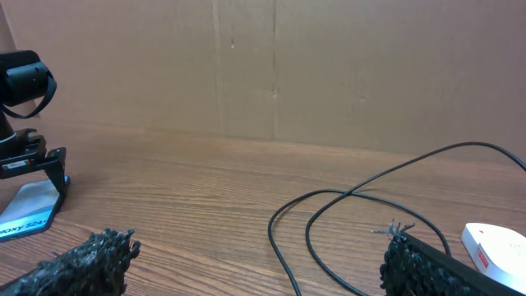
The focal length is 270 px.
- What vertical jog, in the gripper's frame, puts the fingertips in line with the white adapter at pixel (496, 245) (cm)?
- It's 15.6 cm down.
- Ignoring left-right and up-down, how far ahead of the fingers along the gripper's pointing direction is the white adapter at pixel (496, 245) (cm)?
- Close to 15.8 cm.
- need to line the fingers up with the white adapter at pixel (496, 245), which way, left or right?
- Should be right.
